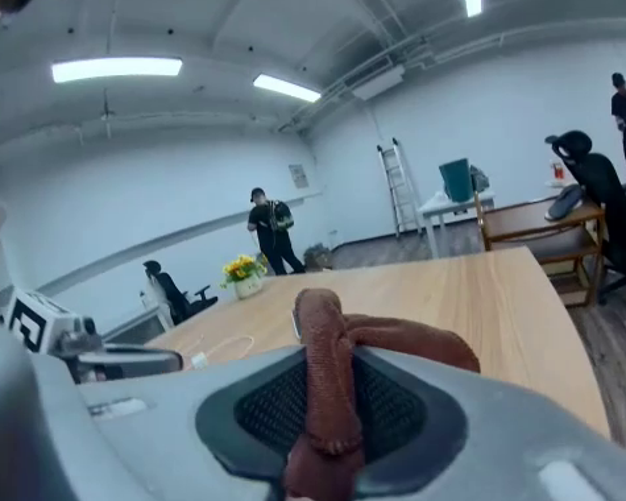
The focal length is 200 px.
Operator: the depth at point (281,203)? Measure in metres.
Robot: 2.672 m
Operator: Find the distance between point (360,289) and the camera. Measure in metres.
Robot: 0.534 m
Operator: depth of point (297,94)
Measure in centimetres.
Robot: 250.9 cm
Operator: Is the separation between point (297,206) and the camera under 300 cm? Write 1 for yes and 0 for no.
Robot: 0
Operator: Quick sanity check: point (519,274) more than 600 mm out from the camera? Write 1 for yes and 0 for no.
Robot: 0
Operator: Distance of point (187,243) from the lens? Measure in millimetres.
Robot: 2664 mm
